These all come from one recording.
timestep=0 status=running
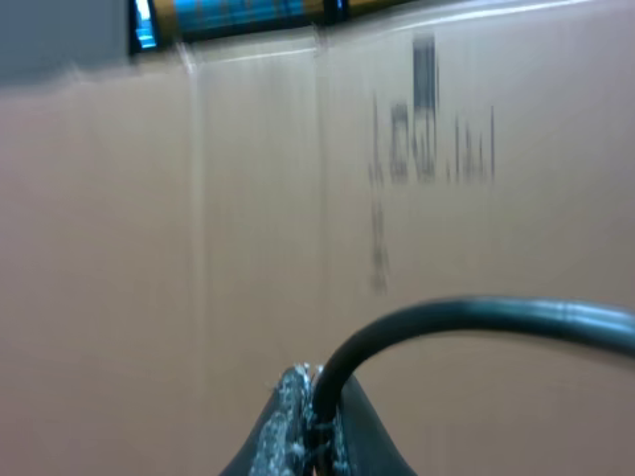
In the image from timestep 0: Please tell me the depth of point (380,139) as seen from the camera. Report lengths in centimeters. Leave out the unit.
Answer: 40.4
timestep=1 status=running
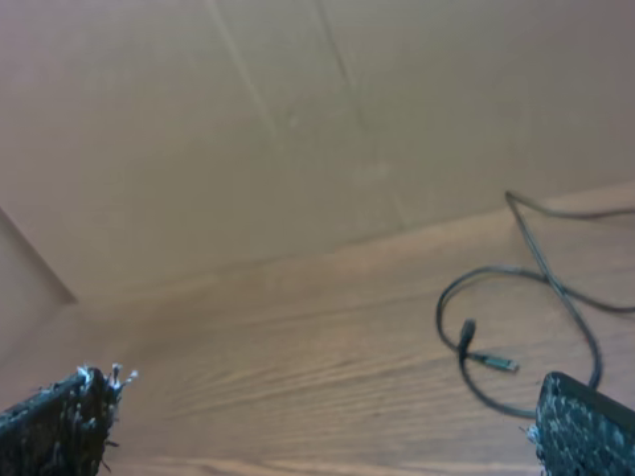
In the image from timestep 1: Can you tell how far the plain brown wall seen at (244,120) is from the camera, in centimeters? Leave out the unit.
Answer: 65.1
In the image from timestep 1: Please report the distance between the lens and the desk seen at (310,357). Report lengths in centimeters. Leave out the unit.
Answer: 52.6
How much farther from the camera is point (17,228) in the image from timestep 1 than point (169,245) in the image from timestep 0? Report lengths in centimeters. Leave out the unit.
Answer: 48.2
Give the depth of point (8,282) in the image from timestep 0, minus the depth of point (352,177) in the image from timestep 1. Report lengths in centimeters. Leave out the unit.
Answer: -12.2
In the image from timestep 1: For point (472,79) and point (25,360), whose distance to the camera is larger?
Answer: point (25,360)
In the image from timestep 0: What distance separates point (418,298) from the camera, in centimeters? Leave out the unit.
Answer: 39.1
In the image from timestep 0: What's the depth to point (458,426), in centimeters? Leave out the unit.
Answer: 37.4
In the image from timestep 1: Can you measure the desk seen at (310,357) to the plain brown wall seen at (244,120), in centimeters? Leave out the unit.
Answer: 36.1
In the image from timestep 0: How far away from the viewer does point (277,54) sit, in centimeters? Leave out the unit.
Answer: 43.3
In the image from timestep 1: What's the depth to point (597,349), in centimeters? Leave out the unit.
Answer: 36.9
